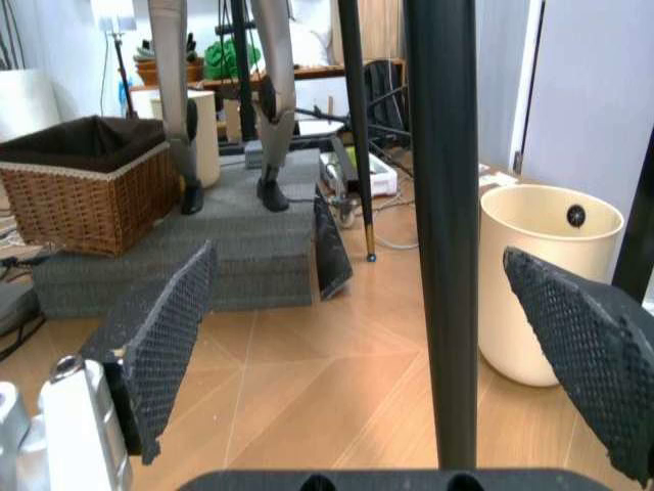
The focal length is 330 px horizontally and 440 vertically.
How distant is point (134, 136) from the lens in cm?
115.7

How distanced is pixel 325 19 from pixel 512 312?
203.8 cm

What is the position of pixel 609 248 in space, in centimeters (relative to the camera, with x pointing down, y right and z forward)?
(0.2, 45.6, 52.3)

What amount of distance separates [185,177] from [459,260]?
39.15 inches

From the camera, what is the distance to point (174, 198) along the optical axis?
45.80 inches

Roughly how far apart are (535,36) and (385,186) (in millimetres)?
666

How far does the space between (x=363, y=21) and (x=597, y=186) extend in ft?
5.337

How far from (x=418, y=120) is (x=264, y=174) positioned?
908mm

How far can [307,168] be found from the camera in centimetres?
142.9

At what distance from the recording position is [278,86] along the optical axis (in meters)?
0.869

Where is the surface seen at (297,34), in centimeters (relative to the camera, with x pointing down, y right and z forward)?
(-104.2, -17.5, 215.3)

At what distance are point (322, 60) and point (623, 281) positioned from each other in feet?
6.523

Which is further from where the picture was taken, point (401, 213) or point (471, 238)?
point (401, 213)

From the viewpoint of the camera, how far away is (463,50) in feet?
0.742

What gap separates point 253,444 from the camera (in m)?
0.573

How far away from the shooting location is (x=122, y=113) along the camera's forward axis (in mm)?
2328

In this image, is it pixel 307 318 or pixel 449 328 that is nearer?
pixel 449 328

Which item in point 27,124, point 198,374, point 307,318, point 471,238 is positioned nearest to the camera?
point 471,238

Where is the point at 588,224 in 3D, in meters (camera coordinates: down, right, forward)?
(-0.031, 0.506, 0.626)

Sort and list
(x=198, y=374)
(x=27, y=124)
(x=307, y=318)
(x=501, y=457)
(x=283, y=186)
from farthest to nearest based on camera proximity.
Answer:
(x=27, y=124), (x=283, y=186), (x=307, y=318), (x=198, y=374), (x=501, y=457)

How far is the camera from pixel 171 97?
0.872 m

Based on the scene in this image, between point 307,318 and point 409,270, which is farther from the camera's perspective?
point 409,270

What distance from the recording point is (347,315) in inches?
32.72
